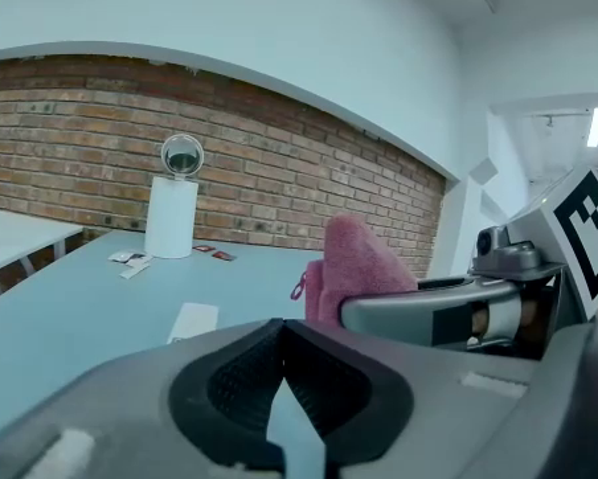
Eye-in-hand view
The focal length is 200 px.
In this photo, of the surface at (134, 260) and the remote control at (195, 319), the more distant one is the surface at (134, 260).
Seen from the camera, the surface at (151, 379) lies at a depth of forty-nine millimetres.
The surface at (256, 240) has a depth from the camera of eight hundred fifty millimetres.
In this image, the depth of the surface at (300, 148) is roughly eight hundred fifty-two millimetres.
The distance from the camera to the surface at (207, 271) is four hundred sixty-four millimetres.
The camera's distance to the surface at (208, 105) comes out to six hundred thirty-six millimetres.
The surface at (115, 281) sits two hundred ninety-seven millimetres from the camera.
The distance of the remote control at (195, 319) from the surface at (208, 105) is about seven hundred seventy-six millimetres.
